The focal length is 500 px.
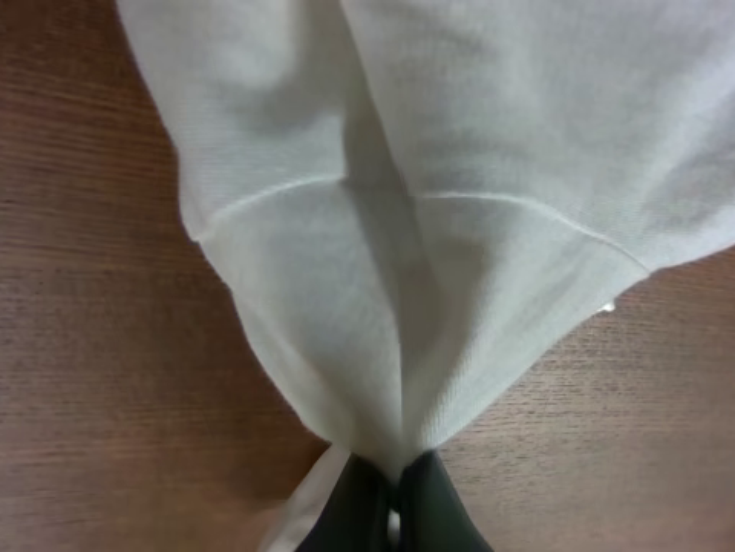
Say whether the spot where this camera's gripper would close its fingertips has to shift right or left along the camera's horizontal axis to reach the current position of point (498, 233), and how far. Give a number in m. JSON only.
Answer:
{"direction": "right", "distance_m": 0.039}

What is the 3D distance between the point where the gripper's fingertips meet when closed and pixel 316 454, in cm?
10.5

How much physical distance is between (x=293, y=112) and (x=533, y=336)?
0.117 m

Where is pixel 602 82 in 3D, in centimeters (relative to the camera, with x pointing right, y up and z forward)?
(7.9, 6.5, 16.1)

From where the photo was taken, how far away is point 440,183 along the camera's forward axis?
15.9cm

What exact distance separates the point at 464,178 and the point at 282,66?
6.4 centimetres

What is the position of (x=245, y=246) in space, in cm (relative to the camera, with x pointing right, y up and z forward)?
(-3.5, 0.9, 14.6)

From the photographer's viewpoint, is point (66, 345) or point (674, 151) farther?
point (674, 151)

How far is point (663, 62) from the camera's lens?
162 millimetres

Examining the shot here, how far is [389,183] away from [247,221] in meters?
0.045

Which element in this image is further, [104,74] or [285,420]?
[285,420]

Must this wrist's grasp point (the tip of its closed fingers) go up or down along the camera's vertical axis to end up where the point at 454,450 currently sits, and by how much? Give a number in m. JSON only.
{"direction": "down", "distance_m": 0.039}

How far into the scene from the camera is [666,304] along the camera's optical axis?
202 millimetres

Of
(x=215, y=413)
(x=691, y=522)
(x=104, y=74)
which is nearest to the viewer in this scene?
(x=104, y=74)

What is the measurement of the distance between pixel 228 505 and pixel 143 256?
0.103 metres

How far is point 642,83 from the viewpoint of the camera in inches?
6.45

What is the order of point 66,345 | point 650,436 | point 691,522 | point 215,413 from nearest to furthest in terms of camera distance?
1. point 66,345
2. point 215,413
3. point 650,436
4. point 691,522

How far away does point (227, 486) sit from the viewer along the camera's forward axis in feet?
0.615

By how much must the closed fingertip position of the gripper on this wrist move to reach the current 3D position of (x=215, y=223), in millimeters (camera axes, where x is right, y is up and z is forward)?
(-49, 49, 51)

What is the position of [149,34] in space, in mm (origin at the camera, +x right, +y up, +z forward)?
(-55, 61, 128)

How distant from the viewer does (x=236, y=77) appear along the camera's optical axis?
0.137 metres

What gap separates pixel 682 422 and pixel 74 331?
10.35 inches

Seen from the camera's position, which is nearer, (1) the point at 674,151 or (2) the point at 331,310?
(2) the point at 331,310

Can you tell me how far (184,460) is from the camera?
7.05 inches

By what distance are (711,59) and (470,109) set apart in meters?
0.092

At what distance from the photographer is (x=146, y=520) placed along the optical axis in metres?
0.185

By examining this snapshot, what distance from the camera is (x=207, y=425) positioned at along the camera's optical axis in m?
0.175
